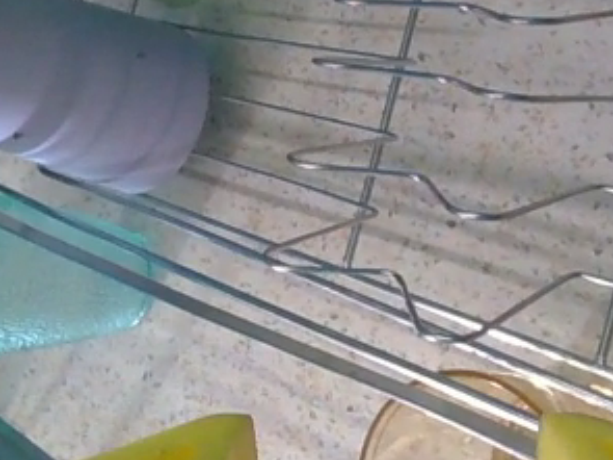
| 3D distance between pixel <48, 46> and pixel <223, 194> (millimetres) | 120 |
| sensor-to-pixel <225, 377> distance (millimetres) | 404 |
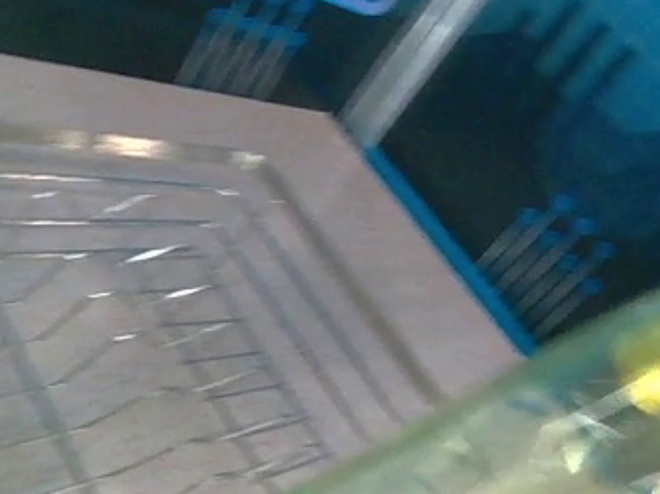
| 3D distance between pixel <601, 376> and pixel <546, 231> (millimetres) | 712 |
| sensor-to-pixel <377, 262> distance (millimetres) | 789 |
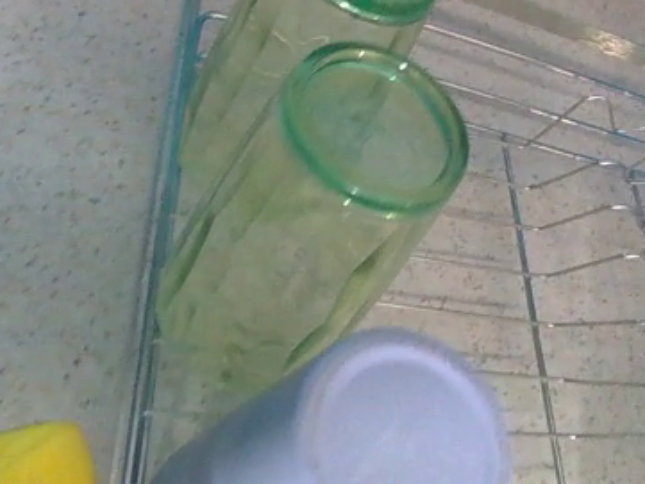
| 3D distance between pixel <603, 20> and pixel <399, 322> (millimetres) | 394 |
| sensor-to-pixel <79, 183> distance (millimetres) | 344 |
